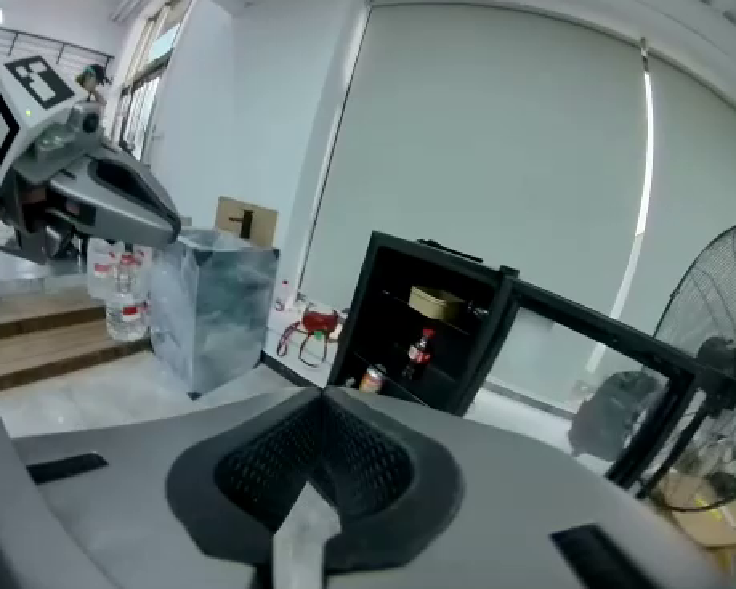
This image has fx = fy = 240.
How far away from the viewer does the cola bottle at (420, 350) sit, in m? 0.730 metres
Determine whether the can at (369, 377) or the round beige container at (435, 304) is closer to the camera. the round beige container
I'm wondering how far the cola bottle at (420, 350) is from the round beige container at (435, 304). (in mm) 156 millimetres
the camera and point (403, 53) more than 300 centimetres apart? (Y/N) N
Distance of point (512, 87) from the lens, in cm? 101.0 centimetres
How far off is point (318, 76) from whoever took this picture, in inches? 43.0 inches
